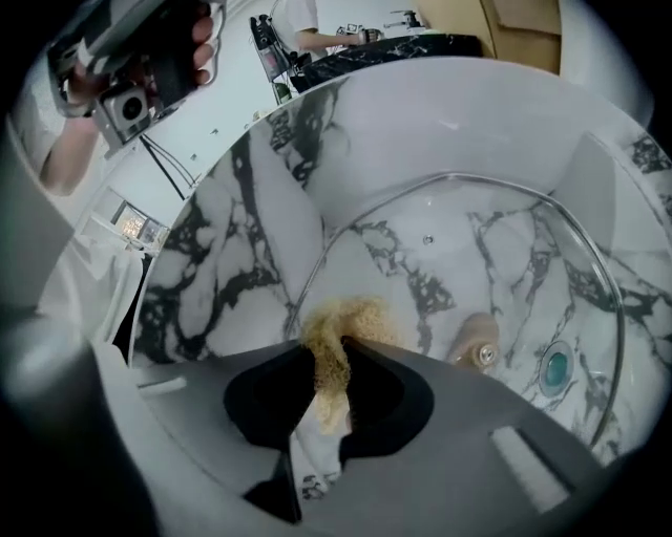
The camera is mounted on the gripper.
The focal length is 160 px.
Find the depth of the point at (385, 275).
(A) 17.5 cm
(B) 9.2 cm
A
Looking at this photo, what's the depth of the point at (328, 344)?
(A) 40.5 cm
(B) 9.3 cm
(C) 19.4 cm
(D) 84.6 cm
B
Which of the two, the point at (470, 259) or the point at (205, 292), is further from the camera?
(A) the point at (205, 292)
(B) the point at (470, 259)
B
depth of the point at (375, 151)
(A) 11.9 cm
(B) 7.4 cm
(C) 4.7 cm
(D) 18.9 cm
A
What depth would a depth sensor at the camera report for the point at (237, 360)?
(A) 6.1 cm
(B) 3.1 cm
A
